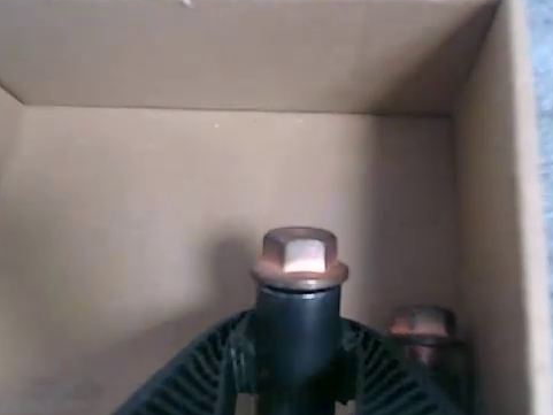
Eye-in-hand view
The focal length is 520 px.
range to the cardboard box seen at <174, 44> - 14.2 cm
camera depth of the spot at <540, 143> - 15.0 cm
nearer of the spot at <81, 198> and the sleeved bolt seen at <299, 287> - the sleeved bolt seen at <299, 287>
the sleeved bolt seen at <299, 287> / the spot at <31, 213> distance - 10.4 cm
